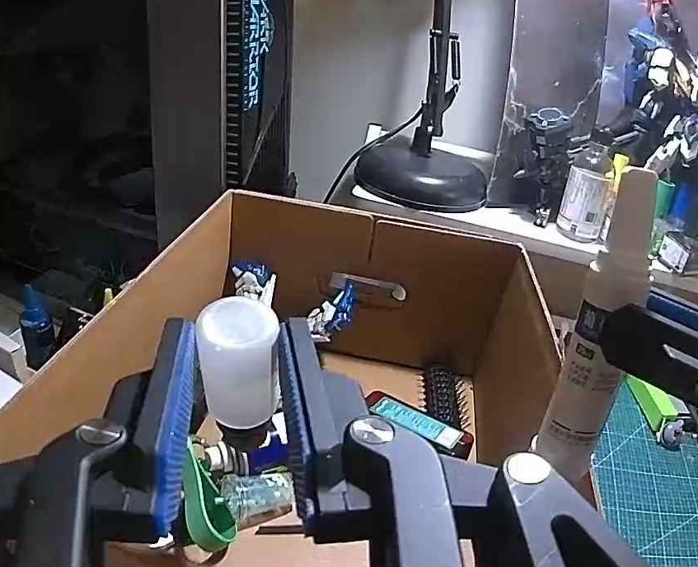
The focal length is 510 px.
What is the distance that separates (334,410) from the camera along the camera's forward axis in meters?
0.096

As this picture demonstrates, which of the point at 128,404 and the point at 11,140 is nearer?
the point at 128,404

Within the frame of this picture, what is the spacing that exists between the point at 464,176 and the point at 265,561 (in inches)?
16.24

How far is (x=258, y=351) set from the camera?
4.95 inches

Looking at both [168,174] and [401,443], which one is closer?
[401,443]

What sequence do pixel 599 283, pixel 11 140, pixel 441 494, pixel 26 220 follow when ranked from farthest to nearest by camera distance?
1. pixel 26 220
2. pixel 11 140
3. pixel 599 283
4. pixel 441 494

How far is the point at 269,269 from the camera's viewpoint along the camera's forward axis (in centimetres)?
47.4

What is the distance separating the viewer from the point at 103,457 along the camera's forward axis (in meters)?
0.072

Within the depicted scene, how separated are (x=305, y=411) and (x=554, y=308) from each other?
56.2 cm

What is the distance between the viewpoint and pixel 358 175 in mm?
533

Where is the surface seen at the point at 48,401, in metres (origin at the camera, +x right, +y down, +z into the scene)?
(-0.144, 0.064, 0.217)

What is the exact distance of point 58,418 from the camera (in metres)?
0.226

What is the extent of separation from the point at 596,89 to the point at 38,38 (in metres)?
0.643

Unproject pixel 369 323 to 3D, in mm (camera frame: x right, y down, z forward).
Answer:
(20, 38, 489)

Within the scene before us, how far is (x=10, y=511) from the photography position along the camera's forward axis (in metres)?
0.061

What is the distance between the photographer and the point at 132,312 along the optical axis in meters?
0.294

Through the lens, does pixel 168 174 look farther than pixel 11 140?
No

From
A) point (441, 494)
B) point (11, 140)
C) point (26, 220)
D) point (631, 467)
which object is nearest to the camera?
point (441, 494)

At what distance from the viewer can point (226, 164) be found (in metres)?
0.454

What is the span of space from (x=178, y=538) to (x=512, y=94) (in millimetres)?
485

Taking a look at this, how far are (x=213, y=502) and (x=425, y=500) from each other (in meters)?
0.287

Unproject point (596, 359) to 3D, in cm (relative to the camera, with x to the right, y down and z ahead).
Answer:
(7.9, 2.6, 14.8)

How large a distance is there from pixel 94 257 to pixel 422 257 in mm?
385
